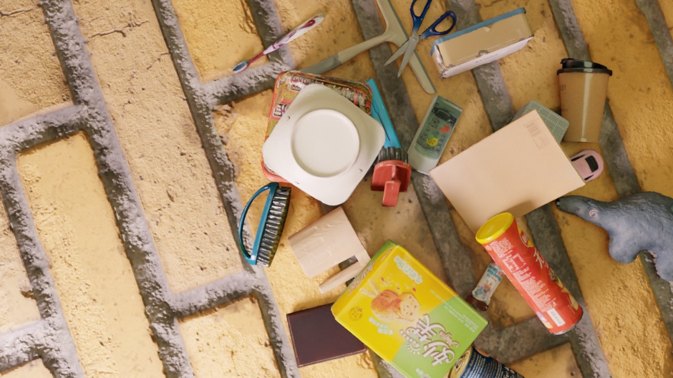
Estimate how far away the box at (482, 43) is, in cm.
113.0
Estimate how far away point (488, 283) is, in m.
1.12
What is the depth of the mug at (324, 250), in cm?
109.6
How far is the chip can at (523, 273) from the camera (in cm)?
109.6
